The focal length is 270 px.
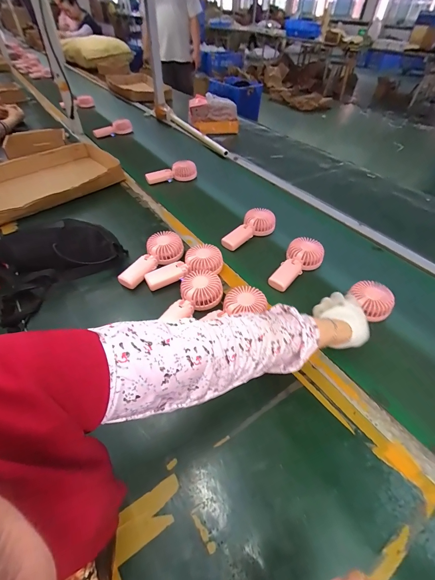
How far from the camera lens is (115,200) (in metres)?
0.842

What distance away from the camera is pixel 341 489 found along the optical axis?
36.7 cm

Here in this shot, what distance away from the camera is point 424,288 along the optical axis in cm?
83.7

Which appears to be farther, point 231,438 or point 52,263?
point 52,263

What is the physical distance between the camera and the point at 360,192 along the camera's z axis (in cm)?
99.9

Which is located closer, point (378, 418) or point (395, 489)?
point (395, 489)

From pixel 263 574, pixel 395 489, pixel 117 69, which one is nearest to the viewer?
pixel 263 574

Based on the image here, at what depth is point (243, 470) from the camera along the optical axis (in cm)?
38.0

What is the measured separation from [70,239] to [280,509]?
0.604 meters

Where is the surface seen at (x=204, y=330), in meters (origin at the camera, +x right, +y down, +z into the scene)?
(-0.014, 0.045, 0.306)

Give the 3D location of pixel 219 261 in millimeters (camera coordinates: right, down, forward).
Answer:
(5, -65, 634)

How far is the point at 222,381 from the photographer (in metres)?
0.323

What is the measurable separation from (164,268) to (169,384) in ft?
1.299

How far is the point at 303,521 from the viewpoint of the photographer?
0.343 meters

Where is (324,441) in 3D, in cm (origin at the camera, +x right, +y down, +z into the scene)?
(16.0, 22.6, 40.7)

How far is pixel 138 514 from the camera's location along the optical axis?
344 mm

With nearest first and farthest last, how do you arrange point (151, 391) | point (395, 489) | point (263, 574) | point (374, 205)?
point (151, 391) → point (263, 574) → point (395, 489) → point (374, 205)

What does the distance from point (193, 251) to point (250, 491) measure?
1.509ft

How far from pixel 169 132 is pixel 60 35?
4.414 feet

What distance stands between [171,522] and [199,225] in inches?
36.72

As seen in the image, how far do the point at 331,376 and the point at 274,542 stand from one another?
25.0cm

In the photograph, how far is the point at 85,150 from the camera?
3.217 feet

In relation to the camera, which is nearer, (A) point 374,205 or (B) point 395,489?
(B) point 395,489
